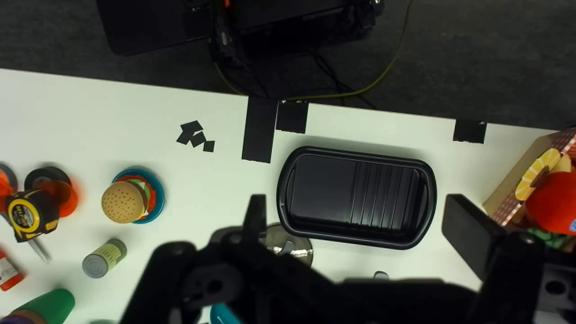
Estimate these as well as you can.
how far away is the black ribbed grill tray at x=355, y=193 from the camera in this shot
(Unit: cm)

~56 cm

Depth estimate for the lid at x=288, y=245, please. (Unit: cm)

~58 cm

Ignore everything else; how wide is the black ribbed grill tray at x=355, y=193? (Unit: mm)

~150 mm

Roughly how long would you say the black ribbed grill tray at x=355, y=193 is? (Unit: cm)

~26 cm

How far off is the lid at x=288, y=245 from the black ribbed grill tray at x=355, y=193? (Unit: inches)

~6 in

